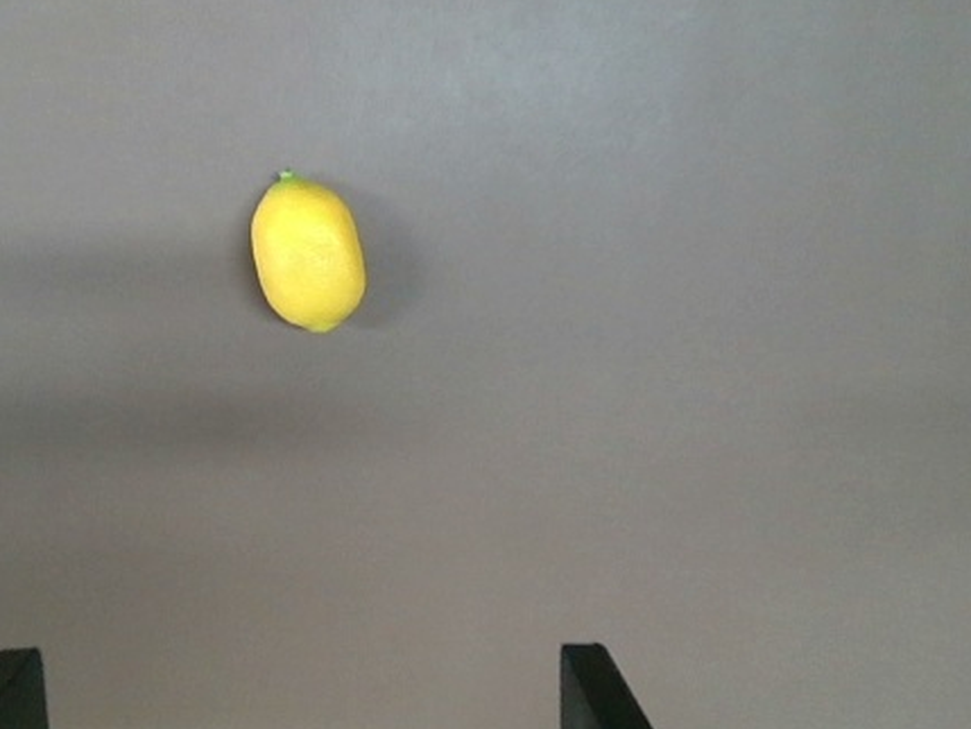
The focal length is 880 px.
Operator: the 3d offset from hand to the lemon in hand frame
I need it in mm.
Robot: left: 18 / up: 81 / forward: 315
